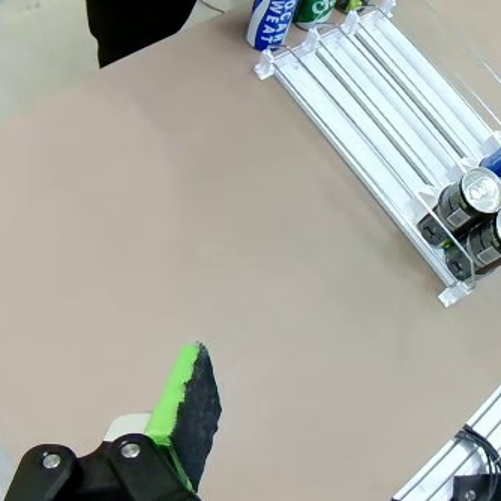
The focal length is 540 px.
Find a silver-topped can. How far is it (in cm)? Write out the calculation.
Pixel: (473, 198)
Endpoints: (448, 187), (472, 225)
Size in pixels = √((472 - 448)² + (225 - 187)²) = 45 px
Physical size ≈ 4.9 cm
Depth = focal length × physical size / size in pixels = 540 × 4.9 / 45 = 58.8 cm
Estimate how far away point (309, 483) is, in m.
0.502
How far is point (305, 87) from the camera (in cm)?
68.0
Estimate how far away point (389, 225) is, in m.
0.642
